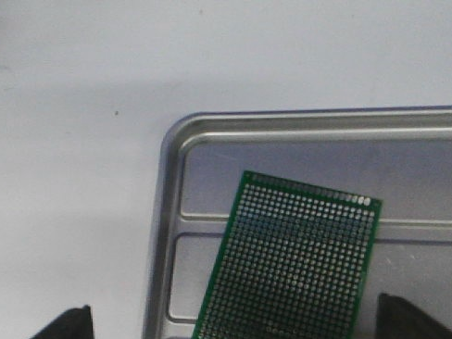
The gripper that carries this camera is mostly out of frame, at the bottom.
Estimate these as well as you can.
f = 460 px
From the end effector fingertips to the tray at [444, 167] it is 13 centimeters.
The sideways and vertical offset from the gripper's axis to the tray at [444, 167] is 9 centimeters right and 2 centimeters up.
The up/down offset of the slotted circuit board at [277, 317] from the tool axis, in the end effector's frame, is 3 centimeters down.
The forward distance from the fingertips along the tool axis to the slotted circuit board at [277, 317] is 6 centimeters.
